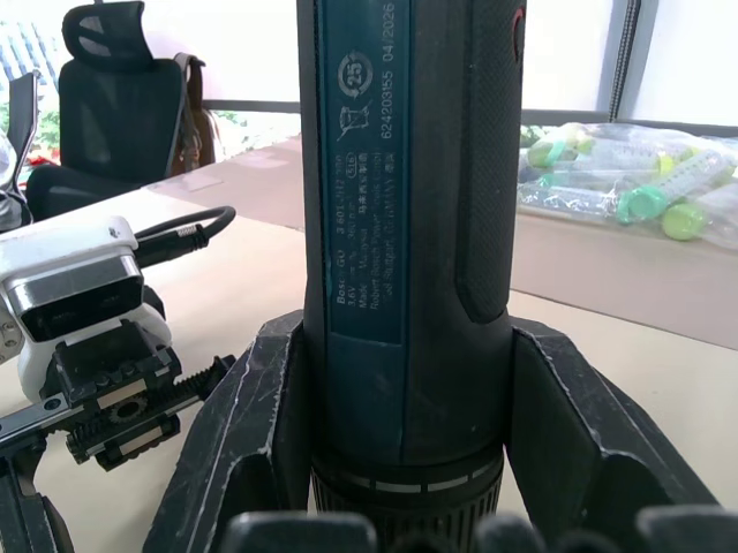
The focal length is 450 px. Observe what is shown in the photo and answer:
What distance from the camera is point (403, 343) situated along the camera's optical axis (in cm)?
6.8

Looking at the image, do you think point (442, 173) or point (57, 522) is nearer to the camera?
point (442, 173)

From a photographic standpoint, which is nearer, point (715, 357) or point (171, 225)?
point (171, 225)

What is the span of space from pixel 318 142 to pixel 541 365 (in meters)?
0.048

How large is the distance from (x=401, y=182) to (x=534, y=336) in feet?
0.117

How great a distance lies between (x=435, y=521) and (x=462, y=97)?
68 millimetres

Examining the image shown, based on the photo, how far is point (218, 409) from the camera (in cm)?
6.2

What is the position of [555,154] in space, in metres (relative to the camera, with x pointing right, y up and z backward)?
(0.215, 0.142, -0.525)

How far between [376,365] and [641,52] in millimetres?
895

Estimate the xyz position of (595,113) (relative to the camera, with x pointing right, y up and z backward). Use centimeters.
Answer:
(40.7, 29.5, -80.9)

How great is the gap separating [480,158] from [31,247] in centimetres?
16.2

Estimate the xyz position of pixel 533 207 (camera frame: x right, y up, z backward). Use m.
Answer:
(0.176, 0.074, -0.488)

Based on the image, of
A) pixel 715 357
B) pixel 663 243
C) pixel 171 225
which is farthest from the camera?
pixel 663 243

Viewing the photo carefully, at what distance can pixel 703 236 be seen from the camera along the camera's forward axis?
0.398 meters

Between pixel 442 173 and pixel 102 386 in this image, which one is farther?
pixel 102 386

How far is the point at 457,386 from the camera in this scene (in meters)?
0.071

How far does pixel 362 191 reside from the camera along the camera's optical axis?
0.065 m

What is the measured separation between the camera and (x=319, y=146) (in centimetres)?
6.7

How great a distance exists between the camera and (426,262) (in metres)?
0.065

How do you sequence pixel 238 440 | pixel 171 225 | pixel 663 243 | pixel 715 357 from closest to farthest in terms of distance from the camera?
pixel 238 440 < pixel 171 225 < pixel 715 357 < pixel 663 243

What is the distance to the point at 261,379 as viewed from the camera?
2.61 inches

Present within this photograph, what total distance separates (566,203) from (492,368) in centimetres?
44.2

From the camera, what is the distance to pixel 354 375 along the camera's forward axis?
7.2cm
